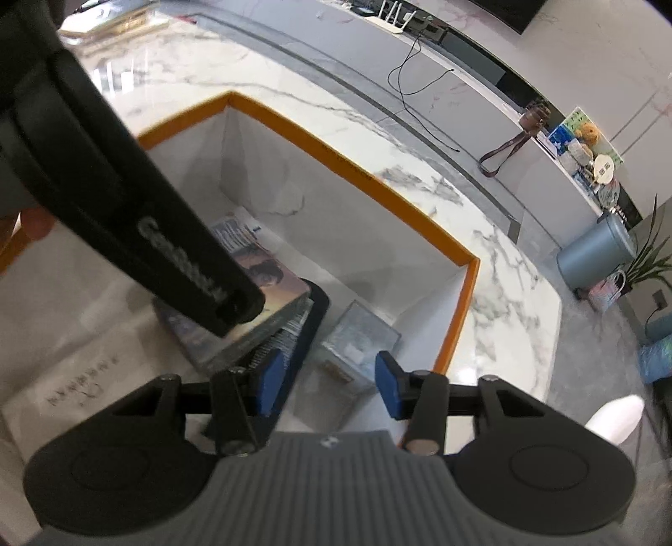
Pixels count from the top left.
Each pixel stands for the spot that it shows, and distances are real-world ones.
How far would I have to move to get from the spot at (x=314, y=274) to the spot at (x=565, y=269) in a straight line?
59.3 inches

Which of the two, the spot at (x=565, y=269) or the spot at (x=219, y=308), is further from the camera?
the spot at (x=565, y=269)

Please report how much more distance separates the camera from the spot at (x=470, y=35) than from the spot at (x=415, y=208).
37.2 inches

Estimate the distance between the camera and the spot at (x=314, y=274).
10.9 inches

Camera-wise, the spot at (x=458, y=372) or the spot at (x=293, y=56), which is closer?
the spot at (x=458, y=372)

